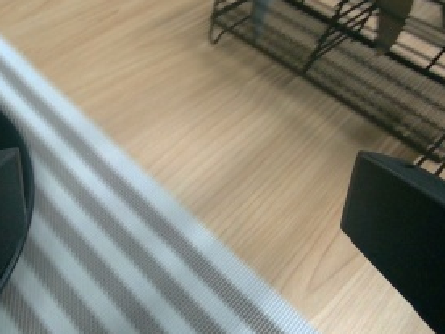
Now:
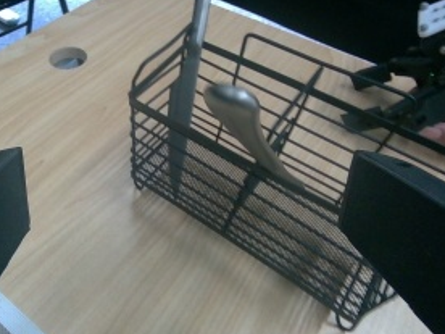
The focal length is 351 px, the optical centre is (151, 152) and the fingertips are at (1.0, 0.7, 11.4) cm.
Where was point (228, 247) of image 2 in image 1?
[303, 99]
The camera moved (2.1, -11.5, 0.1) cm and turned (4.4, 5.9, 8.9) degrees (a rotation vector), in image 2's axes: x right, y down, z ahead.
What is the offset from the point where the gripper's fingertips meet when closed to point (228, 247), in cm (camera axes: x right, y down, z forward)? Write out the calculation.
Same point in image 1: (303, 99)
Lens distortion: small
With the camera's turn undone = (303, 99) rotated by (-4.4, -5.9, -8.9) degrees = (253, 109)
Disparity in y = 109 − 247 = -138 px
Pixels from centre = 109 − 152 = -43 px
Depth = (focal length × move down − pixels from centre × move ahead) ÷ disparity = (351 × (-11.5) − (-43) × 0.1) ÷ (-138) = (-4036.5 − (-4.3)) ÷ (-138) = -4032.2 ÷ (-138) = 29.2 cm
Right of the camera = (x − centre x) × depth ÷ focal length = (228 − 151) × 29.2 ÷ 351 = 6.4 cm
Down from the camera = (y − centre y) × depth ÷ focal length = (247 − 152) × 29.2 ÷ 351 = 7.9 cm
Offset = (right, down, depth) − fingertips = (6.4, 7.9, 29.2) − (1.0, 0.7, 11.4) = (5.4, 7.2, 17.8) cm
Would the fingertips close on that exact spot? no
